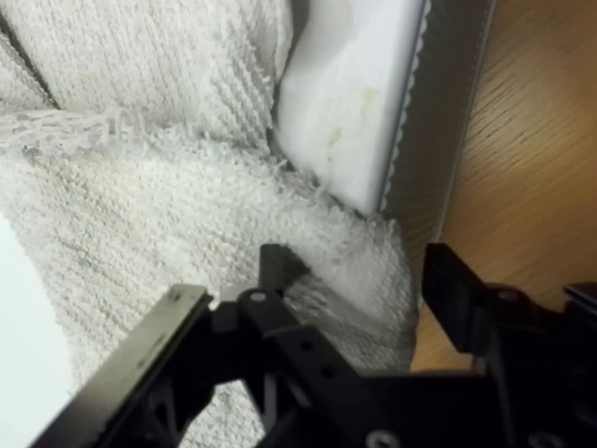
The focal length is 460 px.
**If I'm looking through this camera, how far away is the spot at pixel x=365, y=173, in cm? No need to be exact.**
16

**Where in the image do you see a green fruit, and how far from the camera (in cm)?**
Not in this picture.

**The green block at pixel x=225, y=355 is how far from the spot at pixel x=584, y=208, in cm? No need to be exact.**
No green block visible.

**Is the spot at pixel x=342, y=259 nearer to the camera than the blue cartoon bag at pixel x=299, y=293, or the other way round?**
No blue cartoon bag visible.

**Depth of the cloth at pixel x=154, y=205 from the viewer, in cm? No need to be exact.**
19

